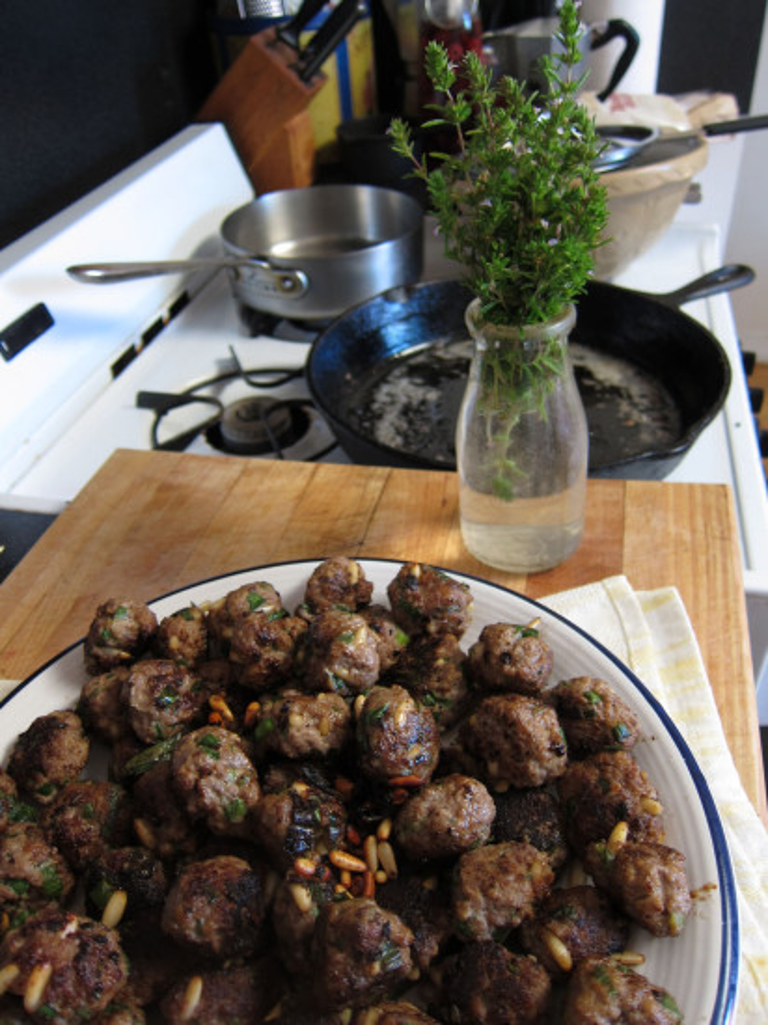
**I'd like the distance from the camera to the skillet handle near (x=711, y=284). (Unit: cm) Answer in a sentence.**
The z-distance from the camera to the skillet handle near (x=711, y=284) is 86.1 centimetres.

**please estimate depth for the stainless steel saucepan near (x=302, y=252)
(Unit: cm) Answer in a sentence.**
In this image, the depth of the stainless steel saucepan near (x=302, y=252) is roughly 106.5 centimetres.

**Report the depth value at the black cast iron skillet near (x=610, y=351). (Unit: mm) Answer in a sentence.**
The depth of the black cast iron skillet near (x=610, y=351) is 886 millimetres.

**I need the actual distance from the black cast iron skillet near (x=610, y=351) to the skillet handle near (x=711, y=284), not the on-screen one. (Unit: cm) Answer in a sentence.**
Measured point to point, the black cast iron skillet near (x=610, y=351) and the skillet handle near (x=711, y=284) are 8.1 centimetres apart.

